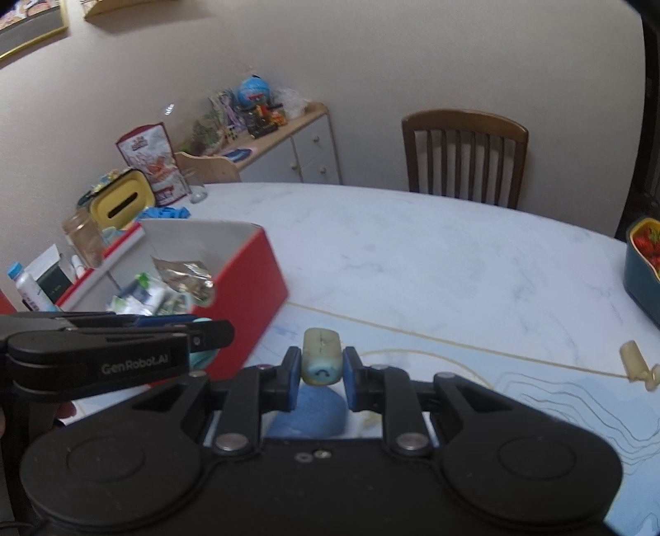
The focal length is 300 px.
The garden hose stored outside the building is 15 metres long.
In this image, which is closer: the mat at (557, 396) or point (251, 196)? The mat at (557, 396).
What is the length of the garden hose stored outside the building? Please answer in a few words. 15 metres
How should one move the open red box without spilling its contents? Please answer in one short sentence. Support it from both sides and keep it level while lifting it slowly.
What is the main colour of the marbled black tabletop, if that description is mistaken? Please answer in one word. White
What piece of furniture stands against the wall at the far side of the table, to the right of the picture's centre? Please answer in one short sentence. It is a wooden chair with a slatted back.
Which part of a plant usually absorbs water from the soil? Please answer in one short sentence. The roots usually absorb water from the soil.
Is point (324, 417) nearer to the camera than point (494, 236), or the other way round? Point (324, 417).
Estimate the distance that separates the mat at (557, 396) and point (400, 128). Around 109.3 cm.
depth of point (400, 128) Around 105.8 cm.
